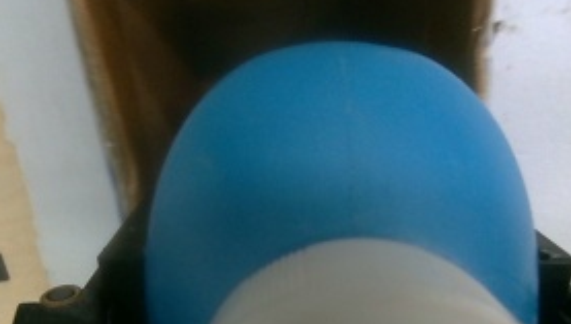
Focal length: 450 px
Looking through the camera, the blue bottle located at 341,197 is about 7.8 centimetres away.
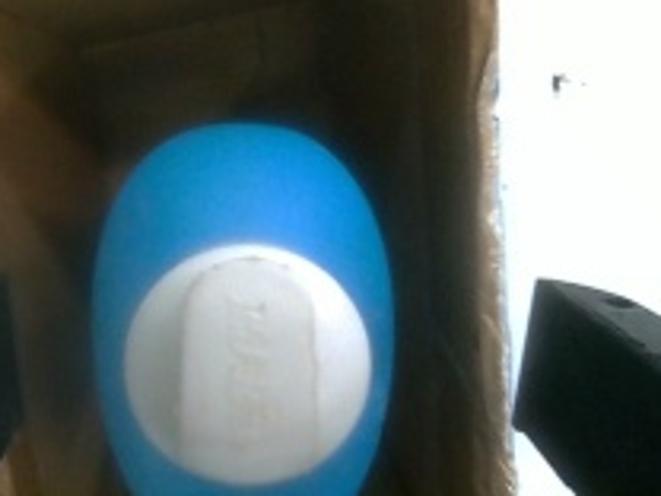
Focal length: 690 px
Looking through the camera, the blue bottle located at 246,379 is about 8.3 centimetres away.
